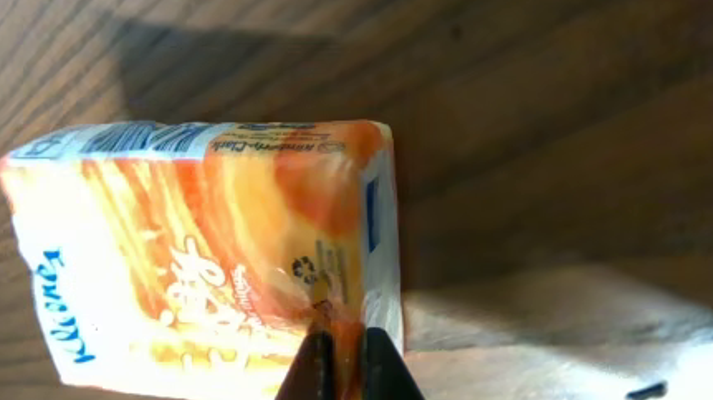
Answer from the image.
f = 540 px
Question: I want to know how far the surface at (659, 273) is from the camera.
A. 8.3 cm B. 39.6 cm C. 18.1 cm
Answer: A.

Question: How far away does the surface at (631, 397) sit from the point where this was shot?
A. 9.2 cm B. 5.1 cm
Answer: A.

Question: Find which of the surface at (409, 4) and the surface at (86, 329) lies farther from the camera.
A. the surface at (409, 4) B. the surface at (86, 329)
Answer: B.

